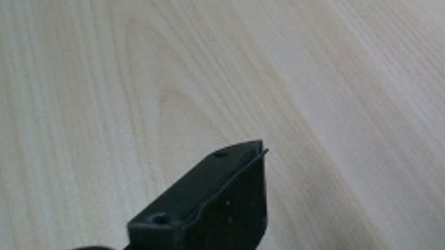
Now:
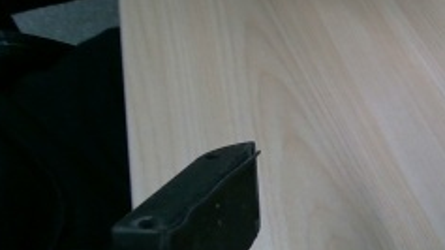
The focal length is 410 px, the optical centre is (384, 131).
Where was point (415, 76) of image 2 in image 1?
[315, 9]
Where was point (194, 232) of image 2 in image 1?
on the gripper
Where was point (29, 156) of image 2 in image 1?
out of view
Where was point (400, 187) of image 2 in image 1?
[304, 135]
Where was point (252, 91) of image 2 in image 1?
[117, 42]
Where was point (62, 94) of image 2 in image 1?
out of view
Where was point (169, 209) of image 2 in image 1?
on the gripper
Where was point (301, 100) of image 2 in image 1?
[179, 48]
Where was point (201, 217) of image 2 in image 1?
on the gripper
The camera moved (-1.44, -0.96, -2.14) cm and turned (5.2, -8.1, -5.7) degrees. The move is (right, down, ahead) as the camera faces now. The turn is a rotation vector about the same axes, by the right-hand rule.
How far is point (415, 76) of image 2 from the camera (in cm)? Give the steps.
Match in image 1: (315, 9)
Lens distortion: small
Corrected for the turn = (315, 9) rotated by (-5.2, 8.1, 5.7) degrees = (385, 47)
Parallax in x = 385 - 415 = -30 px
Pixels from centre = 385 - 384 = 1 px
Depth = (focal length * move right - pixels from centre * move ahead) / parallax = (410 * (-1.44) - 1 * (-2.14)) / (-30) = (-590.4 - (-2.14)) / (-30) = -588.26 / (-30) = 19.6 cm
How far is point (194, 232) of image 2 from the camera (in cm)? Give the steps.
Match in image 1: it moves with the camera, so can't triangulate
Depth by eye ~ 6.6 cm
